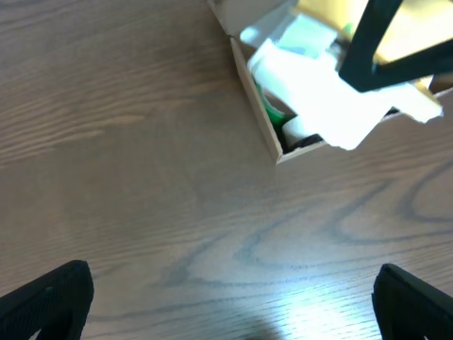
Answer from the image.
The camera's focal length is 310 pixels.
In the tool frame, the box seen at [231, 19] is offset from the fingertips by 0.1 inches right, 2.9 inches up and 11.3 inches forward.
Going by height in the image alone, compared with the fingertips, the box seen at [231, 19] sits higher.
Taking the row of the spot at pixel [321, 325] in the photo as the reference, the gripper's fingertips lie above it.
